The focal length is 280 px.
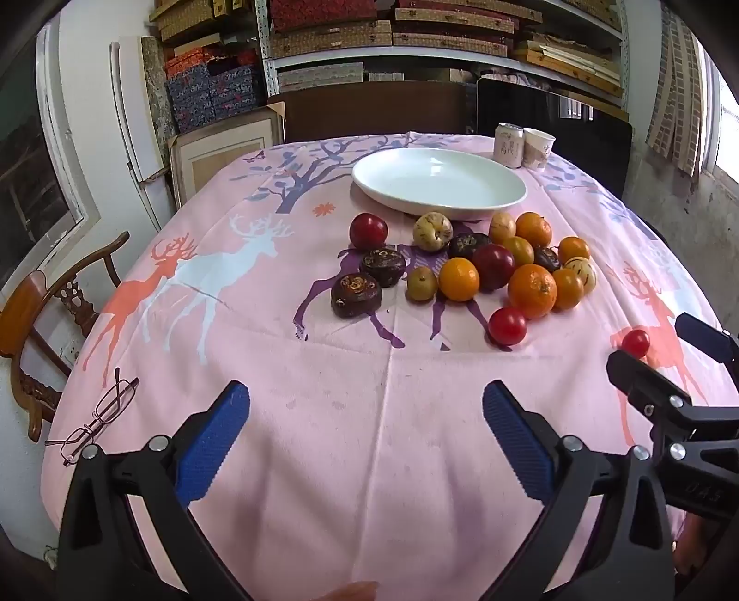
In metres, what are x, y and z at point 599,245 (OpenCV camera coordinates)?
(0.318, -0.081, 0.284)

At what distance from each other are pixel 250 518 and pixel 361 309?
0.17m

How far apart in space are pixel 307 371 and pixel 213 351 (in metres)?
0.08

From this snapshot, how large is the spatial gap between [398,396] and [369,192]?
0.25m

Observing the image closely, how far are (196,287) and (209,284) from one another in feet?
0.05

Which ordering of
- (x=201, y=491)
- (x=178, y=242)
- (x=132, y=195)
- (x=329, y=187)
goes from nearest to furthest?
(x=201, y=491) → (x=178, y=242) → (x=329, y=187) → (x=132, y=195)

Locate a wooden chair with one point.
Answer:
[23,314]

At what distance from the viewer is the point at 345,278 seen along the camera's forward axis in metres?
0.24

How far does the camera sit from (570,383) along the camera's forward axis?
16.7 cm

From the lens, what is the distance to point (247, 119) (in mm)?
1022

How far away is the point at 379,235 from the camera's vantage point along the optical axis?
0.28 meters

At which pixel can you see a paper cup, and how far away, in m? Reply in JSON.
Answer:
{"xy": [538, 149], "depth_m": 0.438}

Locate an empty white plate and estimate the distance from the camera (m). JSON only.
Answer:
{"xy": [439, 182], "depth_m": 0.405}

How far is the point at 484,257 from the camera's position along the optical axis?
0.23m

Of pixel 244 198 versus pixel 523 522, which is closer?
pixel 523 522

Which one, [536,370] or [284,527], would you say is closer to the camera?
[284,527]

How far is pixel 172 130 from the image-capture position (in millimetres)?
1078

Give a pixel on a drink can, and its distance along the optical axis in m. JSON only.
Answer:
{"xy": [509, 145], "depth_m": 0.453}

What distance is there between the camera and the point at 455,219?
0.31 metres

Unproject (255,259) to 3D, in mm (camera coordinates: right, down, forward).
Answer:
(-122, -51, 297)

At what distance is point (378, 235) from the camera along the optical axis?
0.28 metres
